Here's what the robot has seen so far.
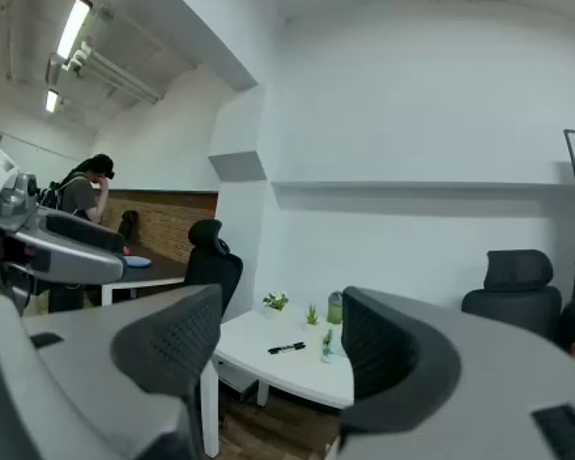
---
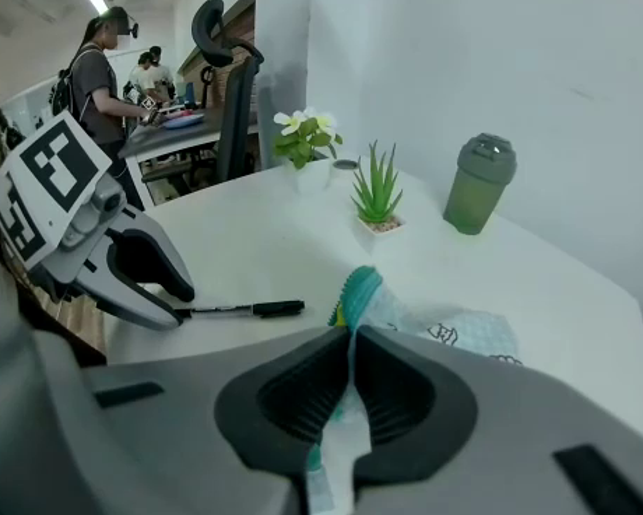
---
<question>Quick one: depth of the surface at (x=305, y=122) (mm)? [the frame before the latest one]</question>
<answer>approx. 1127 millimeters</answer>
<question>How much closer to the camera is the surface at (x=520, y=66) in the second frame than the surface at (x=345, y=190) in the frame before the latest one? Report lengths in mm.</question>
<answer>972 millimeters</answer>
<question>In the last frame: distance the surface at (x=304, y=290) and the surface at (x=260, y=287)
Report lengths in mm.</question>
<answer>approx. 49 millimeters</answer>
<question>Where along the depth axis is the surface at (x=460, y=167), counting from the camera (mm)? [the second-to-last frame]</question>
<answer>approx. 763 millimeters</answer>
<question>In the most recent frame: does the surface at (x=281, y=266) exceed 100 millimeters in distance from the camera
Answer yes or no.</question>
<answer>yes</answer>
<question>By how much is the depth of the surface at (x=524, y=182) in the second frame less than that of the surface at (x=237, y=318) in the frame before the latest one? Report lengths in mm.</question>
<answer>575 millimeters</answer>
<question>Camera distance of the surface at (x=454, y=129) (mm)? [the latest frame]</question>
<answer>approx. 379 millimeters</answer>
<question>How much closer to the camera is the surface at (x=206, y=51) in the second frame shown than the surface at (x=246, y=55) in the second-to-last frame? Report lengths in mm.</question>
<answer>598 millimeters</answer>
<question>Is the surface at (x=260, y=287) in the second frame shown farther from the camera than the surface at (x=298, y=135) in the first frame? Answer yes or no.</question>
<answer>no</answer>
